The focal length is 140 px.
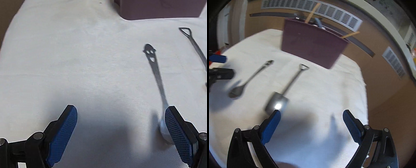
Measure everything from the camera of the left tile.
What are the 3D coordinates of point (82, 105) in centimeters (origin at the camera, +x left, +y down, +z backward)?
(2.3, 2.4, -15.3)

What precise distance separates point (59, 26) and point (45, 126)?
6.31 inches

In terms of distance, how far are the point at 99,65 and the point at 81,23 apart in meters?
0.09

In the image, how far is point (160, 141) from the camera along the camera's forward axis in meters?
0.13

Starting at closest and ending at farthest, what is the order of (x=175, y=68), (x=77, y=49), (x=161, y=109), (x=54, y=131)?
(x=54, y=131) → (x=161, y=109) → (x=175, y=68) → (x=77, y=49)

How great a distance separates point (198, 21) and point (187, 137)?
0.837 ft

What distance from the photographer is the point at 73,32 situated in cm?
20.7

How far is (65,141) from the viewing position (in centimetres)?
9.2

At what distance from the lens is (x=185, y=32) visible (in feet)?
0.66

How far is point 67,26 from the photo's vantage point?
8.52 inches

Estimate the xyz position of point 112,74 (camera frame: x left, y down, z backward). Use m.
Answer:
(-0.011, -0.011, -0.170)

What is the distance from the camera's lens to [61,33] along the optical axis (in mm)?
208

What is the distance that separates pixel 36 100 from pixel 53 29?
12.2cm

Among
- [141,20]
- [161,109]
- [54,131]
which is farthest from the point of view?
[141,20]

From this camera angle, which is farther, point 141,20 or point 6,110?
point 141,20

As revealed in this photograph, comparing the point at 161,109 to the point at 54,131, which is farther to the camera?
the point at 161,109

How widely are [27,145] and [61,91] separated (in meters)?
0.10

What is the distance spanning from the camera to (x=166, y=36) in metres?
0.20

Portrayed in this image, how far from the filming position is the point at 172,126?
0.09 meters

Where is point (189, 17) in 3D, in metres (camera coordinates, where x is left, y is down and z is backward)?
(-0.168, -0.130, -0.221)

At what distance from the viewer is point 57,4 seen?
25.3 cm

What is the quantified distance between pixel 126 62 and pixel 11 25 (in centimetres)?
25.9

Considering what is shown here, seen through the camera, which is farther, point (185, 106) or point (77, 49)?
point (77, 49)
